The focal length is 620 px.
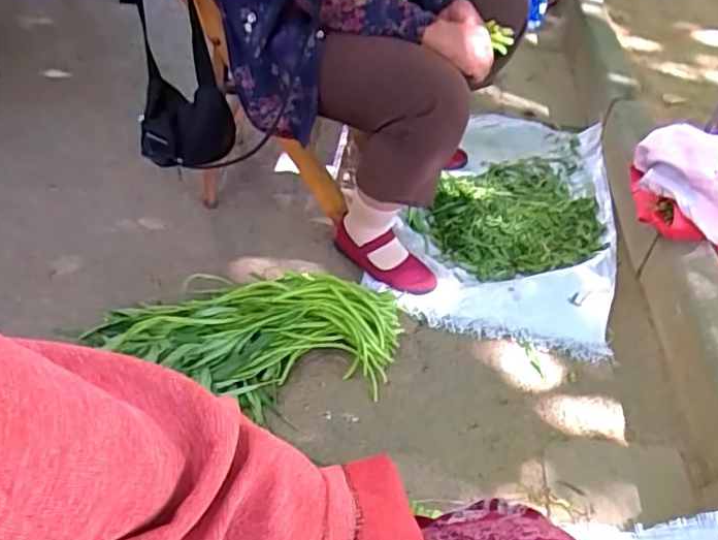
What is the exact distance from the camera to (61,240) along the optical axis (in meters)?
1.141

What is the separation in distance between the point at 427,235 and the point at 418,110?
0.377 metres

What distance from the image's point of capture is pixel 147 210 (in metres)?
1.165

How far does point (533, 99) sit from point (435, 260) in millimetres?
617

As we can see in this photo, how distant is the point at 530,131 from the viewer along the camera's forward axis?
1.418 m

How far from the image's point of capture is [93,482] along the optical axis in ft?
0.866

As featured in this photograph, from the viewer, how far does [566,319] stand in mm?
1061

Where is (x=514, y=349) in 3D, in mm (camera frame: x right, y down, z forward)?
(266, 136, 1024)

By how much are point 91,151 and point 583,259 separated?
3.236ft

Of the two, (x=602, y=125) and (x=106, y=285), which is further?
(x=602, y=125)

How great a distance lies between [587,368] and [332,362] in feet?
1.412

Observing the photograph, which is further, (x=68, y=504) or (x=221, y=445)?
(x=221, y=445)

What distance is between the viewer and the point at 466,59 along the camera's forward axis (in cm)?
91.8

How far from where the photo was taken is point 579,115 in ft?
4.755

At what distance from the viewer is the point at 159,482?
11.75 inches

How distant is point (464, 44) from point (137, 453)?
0.783 metres

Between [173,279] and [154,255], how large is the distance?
3.63 inches

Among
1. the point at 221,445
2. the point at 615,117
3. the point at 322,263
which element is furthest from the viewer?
the point at 615,117

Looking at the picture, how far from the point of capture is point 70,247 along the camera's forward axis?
3.690ft

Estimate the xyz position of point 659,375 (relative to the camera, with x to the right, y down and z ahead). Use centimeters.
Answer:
(51.7, 18.0, 100.3)

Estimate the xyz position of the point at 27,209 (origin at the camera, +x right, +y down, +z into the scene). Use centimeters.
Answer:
(-58.4, -10.5, 116.6)

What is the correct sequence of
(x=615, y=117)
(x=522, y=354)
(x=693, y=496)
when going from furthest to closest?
(x=615, y=117)
(x=522, y=354)
(x=693, y=496)

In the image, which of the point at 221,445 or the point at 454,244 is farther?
the point at 454,244
